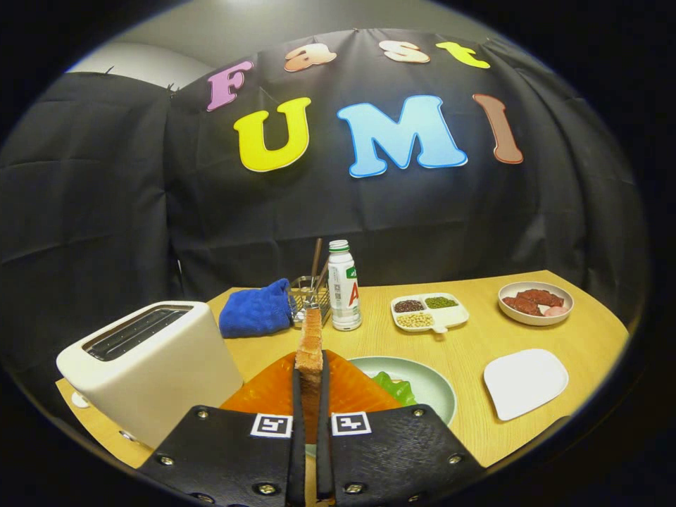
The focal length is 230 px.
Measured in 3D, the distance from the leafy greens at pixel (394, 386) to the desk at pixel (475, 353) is 18 cm.
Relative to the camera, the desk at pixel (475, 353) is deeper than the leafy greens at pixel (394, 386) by 7 cm.
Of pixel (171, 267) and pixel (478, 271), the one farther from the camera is pixel (171, 267).
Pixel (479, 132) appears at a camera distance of 50 cm.
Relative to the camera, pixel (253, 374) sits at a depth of 29 cm.
